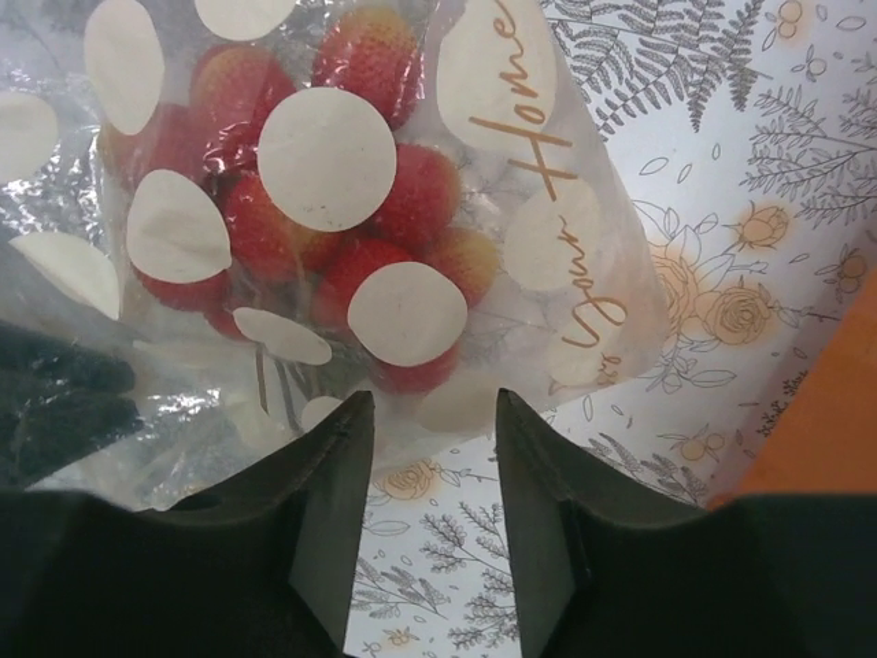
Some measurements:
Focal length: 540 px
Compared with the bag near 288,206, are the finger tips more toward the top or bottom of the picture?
The finger tips are closer to the bottom edge than the bag near 288,206.
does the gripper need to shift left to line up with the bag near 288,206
yes
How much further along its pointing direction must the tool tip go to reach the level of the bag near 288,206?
Something like 2cm.
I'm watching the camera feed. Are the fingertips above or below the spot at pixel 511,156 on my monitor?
In the photo, the fingertips are below the spot at pixel 511,156.
